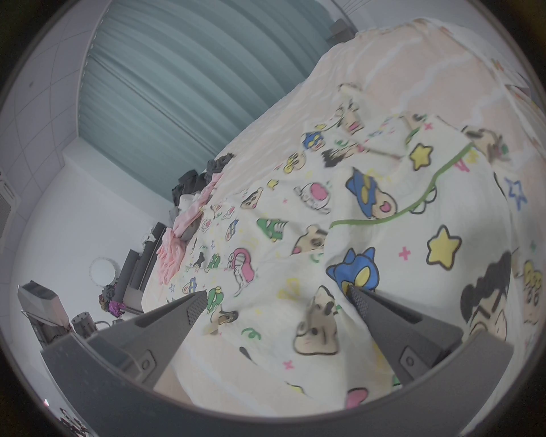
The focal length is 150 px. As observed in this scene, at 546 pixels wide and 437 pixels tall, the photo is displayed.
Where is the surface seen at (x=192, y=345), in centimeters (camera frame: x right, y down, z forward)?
(-14.2, 22.6, 19.0)

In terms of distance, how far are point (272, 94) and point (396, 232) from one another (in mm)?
1485

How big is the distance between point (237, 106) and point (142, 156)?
5.239 ft

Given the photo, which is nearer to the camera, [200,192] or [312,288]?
[312,288]

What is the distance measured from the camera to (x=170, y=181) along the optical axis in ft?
6.52

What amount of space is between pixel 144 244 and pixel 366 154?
3.00m

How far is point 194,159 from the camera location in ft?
5.49

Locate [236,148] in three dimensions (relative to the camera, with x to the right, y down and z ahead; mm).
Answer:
(-210, -409, 797)

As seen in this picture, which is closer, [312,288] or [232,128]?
[312,288]

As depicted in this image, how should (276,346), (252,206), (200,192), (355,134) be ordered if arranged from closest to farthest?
(276,346)
(355,134)
(252,206)
(200,192)

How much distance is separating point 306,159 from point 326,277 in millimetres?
180

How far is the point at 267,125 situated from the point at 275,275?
683mm

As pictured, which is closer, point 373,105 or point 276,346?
point 276,346

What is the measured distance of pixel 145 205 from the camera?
2.03 metres

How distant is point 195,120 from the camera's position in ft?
4.17

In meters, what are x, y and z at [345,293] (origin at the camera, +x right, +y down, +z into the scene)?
(0.052, 0.052, 0.090)

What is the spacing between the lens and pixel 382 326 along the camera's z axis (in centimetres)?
5.0

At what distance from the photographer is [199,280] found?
0.822ft

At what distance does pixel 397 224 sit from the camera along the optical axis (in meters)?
0.09

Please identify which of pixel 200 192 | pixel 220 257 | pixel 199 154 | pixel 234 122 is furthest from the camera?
pixel 199 154

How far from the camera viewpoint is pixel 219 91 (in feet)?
3.44

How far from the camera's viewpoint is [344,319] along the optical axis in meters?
0.08

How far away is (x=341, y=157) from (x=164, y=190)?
9.163ft
